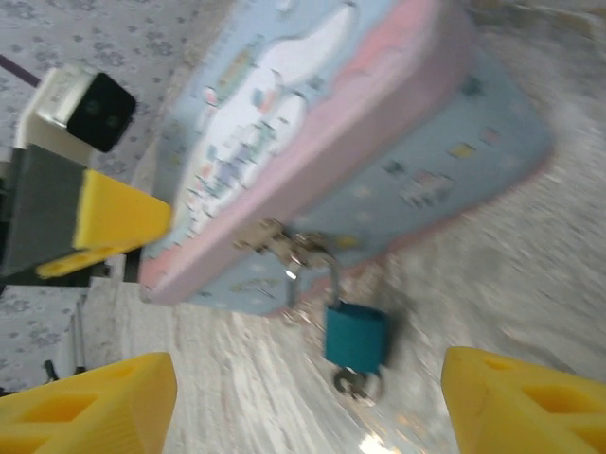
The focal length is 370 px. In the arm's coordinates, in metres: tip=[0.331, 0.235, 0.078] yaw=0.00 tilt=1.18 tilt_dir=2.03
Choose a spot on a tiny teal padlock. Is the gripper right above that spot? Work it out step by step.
Tiny teal padlock: at (355, 336)
Where the gripper would land: (439, 385)
Offset right in the image ≈ -0.021 m
Offset up in the image ≈ 0.019 m
Image right, in the arm's axes = (cos(yaw), sin(yaw)) = (cos(0.00), sin(0.00)) = (1.000, 0.000)
Image up, in the arm's axes = (-sin(yaw), cos(yaw)) = (0.000, 1.000)
Move = offset right × image right + offset up × image up = -0.021 × (1.000, 0.000) + 0.019 × (0.000, 1.000) = (-0.021, 0.019) m
Goal = tip + move = (0.331, 0.235) + (-0.021, 0.019) = (0.310, 0.254) m
Length of the move = √((-0.021)² + 0.019²) = 0.028 m
Lined up (within 0.02 m)? 0.028 ≥ 0.02, so no
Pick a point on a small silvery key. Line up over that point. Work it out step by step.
Small silvery key: at (358, 383)
Where the gripper would land: (439, 385)
Offset right in the image ≈ -0.035 m
Offset up in the image ≈ 0.004 m
Image right, in the arm's axes = (cos(yaw), sin(yaw)) = (cos(0.00), sin(0.00)) = (1.000, 0.000)
Image up, in the arm's axes = (-sin(yaw), cos(yaw)) = (0.000, 1.000)
Move = offset right × image right + offset up × image up = -0.035 × (1.000, 0.000) + 0.004 × (0.000, 1.000) = (-0.035, 0.004) m
Goal = tip + move = (0.331, 0.235) + (-0.035, 0.004) = (0.296, 0.239) m
Length of the move = √((-0.035)² + 0.004²) = 0.035 m
Lined up to begin with (within 0.02 m)? 0.035 ≥ 0.02, so no
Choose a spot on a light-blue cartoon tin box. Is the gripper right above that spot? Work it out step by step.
Light-blue cartoon tin box: at (379, 123)
Where the gripper would land: (439, 385)
Offset right in the image ≈ 0.035 m (measured parallel to the ground, though from here the point appears left of the landing spot)
Offset up in the image ≈ 0.054 m
Image right, in the arm's axes = (cos(yaw), sin(yaw)) = (cos(0.00), sin(0.00)) = (1.000, 0.000)
Image up, in the arm's axes = (-sin(yaw), cos(yaw)) = (0.000, 1.000)
Move = offset right × image right + offset up × image up = 0.035 × (1.000, 0.000) + 0.054 × (0.000, 1.000) = (0.035, 0.054) m
Goal = tip + move = (0.331, 0.235) + (0.035, 0.054) = (0.366, 0.289) m
Length of the move = √(0.035² + 0.054²) = 0.064 m
Lined up (within 0.02 m)? 0.064 ≥ 0.02, so no
